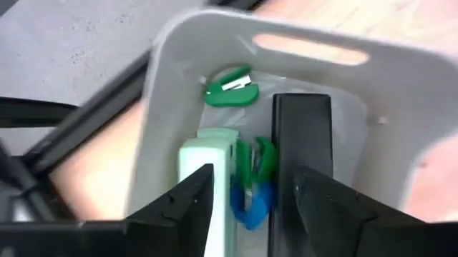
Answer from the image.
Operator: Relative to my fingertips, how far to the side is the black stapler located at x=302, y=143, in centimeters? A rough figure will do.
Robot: Should be 3 cm right.
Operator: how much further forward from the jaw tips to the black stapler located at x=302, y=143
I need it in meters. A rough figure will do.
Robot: 0.02 m.
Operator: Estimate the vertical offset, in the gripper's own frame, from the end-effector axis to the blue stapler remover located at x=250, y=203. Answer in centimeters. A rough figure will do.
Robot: You'd move 3 cm down.
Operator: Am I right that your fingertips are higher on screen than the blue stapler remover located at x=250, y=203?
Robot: Yes.
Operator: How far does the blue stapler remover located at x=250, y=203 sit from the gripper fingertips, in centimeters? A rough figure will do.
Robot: It's 4 cm.
